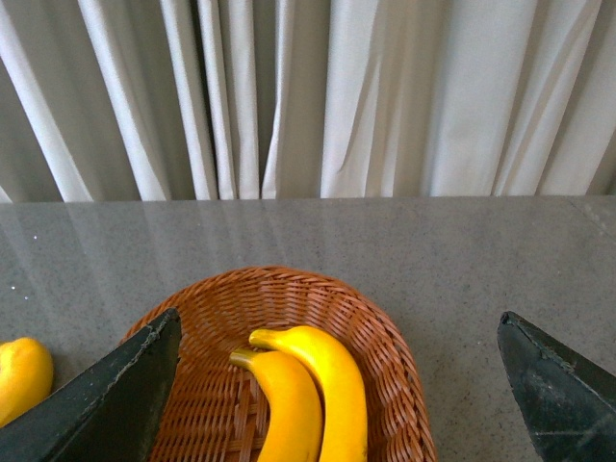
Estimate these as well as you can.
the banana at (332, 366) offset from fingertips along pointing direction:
0.135 m
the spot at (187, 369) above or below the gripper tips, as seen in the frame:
below
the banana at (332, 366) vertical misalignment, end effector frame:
down: 0.172 m
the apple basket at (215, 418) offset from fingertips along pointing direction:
0.117 m
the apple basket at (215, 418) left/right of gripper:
left
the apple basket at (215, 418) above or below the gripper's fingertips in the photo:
below
